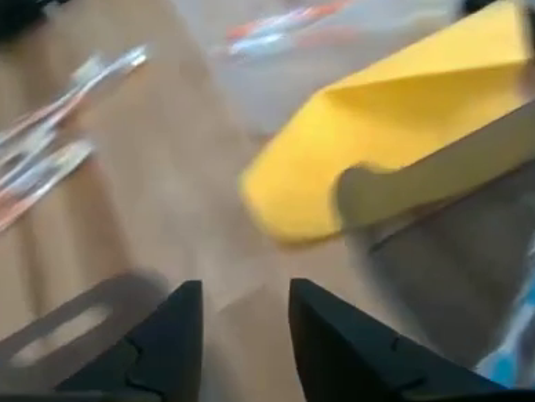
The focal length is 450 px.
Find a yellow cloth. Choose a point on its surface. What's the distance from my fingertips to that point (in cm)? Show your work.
Where the fingertips would meet: pixel (252, 295), depth ≈ 10.9 cm
Yellow cloth: pixel (401, 108), depth ≈ 30.4 cm
Ahead = object depth − fingertip depth = 30.4 − 10.9 = 19.5 cm
Right of the fingertips ≈ 12.1 cm
Down from the fingertips ≈ -9.4 cm
Distance = √(ahead² + right² + down²) = √(19.5² + 12.1² + (-9.4)²) = 24.8 cm
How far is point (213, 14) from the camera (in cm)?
45.4
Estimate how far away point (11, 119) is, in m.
0.473
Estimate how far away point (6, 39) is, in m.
0.566
